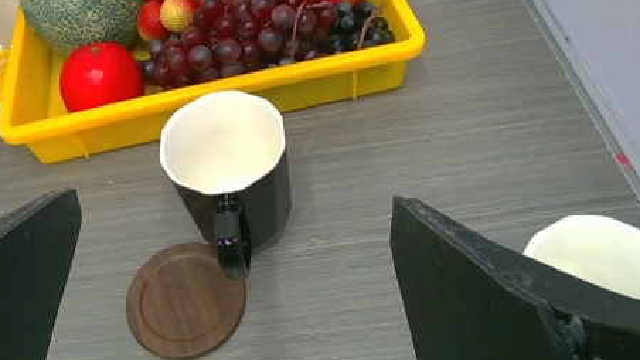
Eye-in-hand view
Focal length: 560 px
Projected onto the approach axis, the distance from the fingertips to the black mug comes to 150 millimetres.
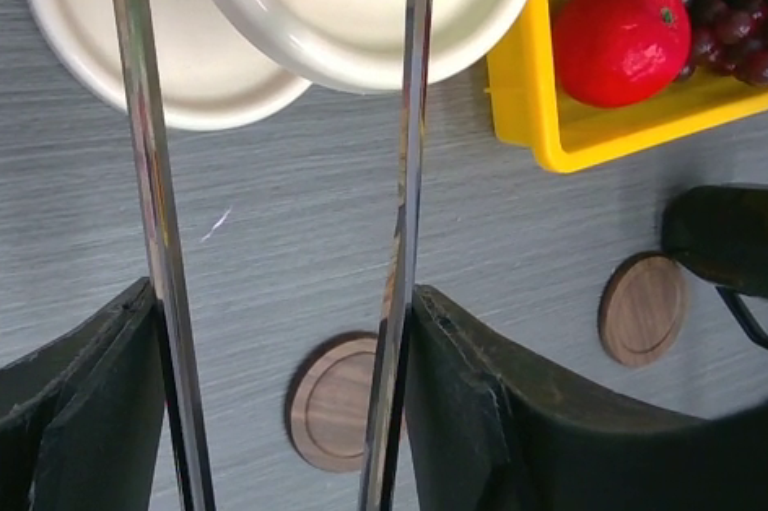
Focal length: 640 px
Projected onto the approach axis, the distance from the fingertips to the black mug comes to 172 millimetres.
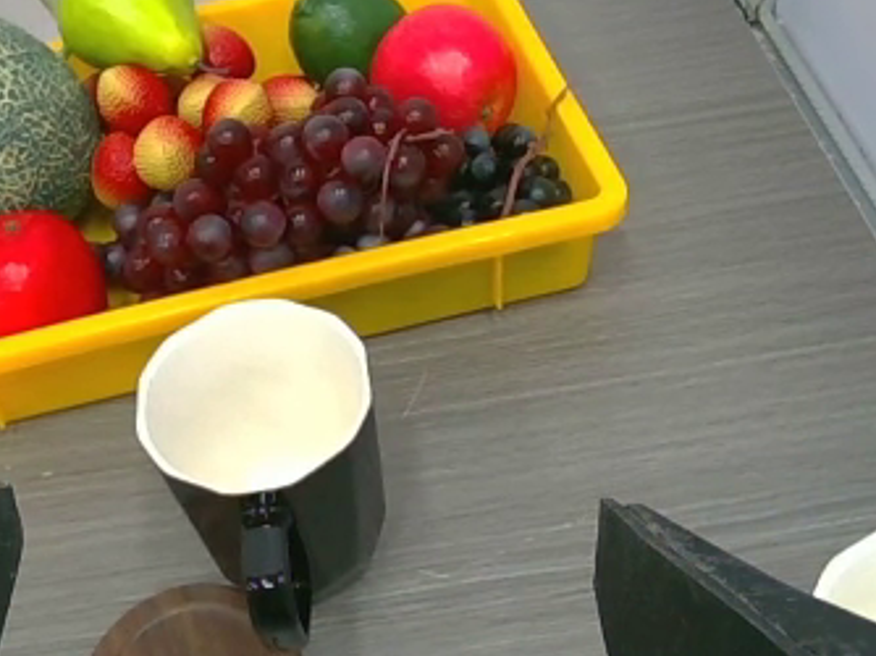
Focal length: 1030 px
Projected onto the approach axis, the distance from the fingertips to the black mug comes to 157 millimetres.
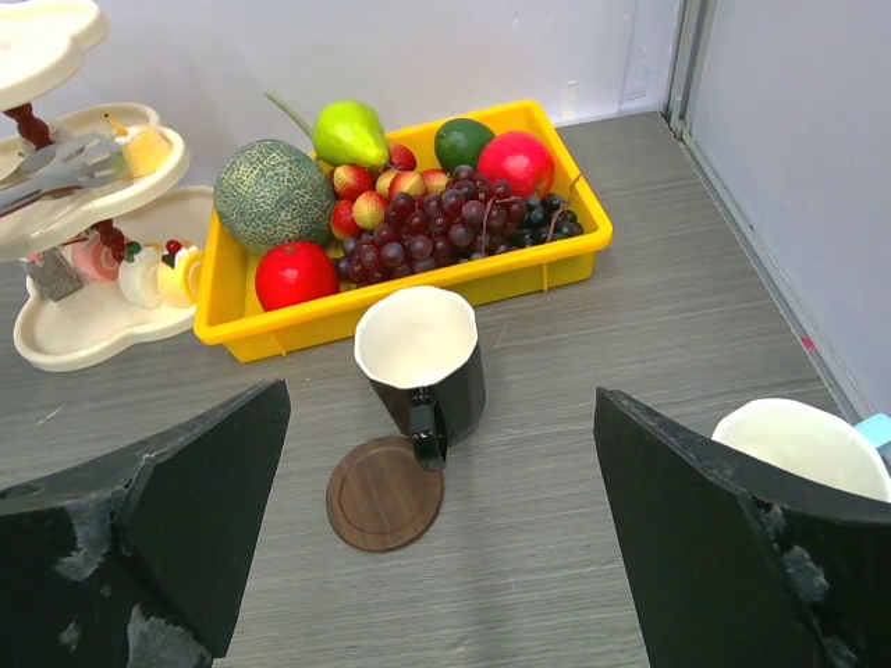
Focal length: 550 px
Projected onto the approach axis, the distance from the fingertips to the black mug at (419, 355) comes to 143 millimetres.
